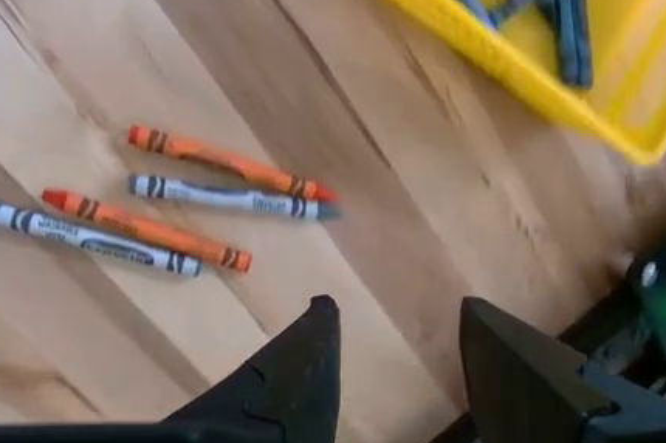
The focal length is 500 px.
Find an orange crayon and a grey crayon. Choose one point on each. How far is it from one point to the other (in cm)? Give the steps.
Orange crayon: at (163, 234), depth ~ 21.4 cm
Grey crayon: at (30, 222), depth ~ 19.8 cm
Gap across the image ~ 4.8 cm
Depth gap = 21.4 - 19.8 = 1.6 cm
Distance = sqrt(gap across the image**2 + depth gap**2) = sqrt(4.8**2 + 1.6**2) = 5.1 cm
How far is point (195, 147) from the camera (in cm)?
21.0
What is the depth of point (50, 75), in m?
0.20
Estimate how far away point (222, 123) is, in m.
0.22
